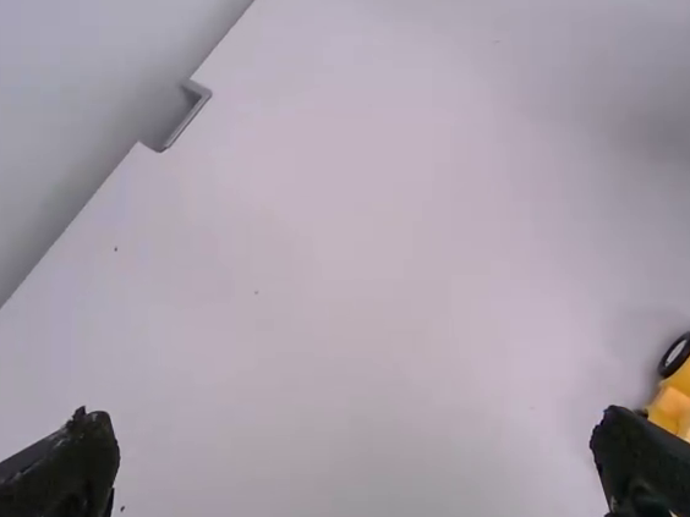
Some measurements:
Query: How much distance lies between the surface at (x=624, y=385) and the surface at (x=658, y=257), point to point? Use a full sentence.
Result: A string stretched from the surface at (x=624, y=385) to the surface at (x=658, y=257) would measure 3.0 inches.
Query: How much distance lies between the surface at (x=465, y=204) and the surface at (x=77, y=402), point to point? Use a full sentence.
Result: A string stretched from the surface at (x=465, y=204) to the surface at (x=77, y=402) would measure 11.3 inches.
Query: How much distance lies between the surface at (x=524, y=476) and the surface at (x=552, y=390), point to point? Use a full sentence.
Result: A string stretched from the surface at (x=524, y=476) to the surface at (x=552, y=390) would measure 1.8 inches.
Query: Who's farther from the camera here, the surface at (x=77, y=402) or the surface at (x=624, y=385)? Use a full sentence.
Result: In terms of distance to the camera, between the surface at (x=77, y=402) and the surface at (x=624, y=385) the larger belongs to the surface at (x=77, y=402).
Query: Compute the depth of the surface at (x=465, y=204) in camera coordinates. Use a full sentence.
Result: The range from the camera to the surface at (x=465, y=204) is 11.9 inches.
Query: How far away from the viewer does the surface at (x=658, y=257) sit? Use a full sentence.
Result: From where the picture was taken, the surface at (x=658, y=257) is about 10.5 inches away.
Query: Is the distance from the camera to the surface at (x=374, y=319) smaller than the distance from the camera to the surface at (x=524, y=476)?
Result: No
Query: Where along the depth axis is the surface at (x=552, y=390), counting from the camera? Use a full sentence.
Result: From the lens, the surface at (x=552, y=390) is about 10.0 inches away.
